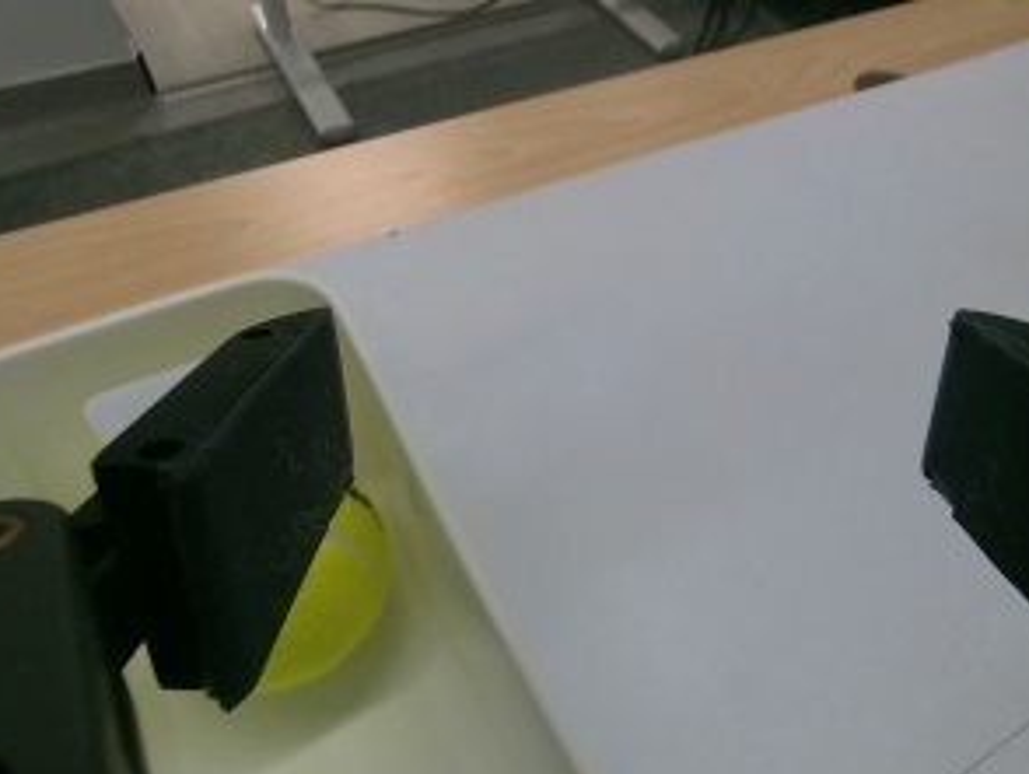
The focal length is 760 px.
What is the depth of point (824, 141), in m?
0.419
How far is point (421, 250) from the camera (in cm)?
34.5
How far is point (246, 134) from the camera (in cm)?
149.1
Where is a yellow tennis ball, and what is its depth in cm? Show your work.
Pixel: (337, 611)
Opposite edges: (301, 683), (379, 519)
Size in pixels = √((379 - 301)² + (683 - 519)²) = 182 px
Actual size ≈ 4.7 cm
Distance = focal length · actual size / size in pixels = 760 · 4.7 / 182 = 19.6 cm
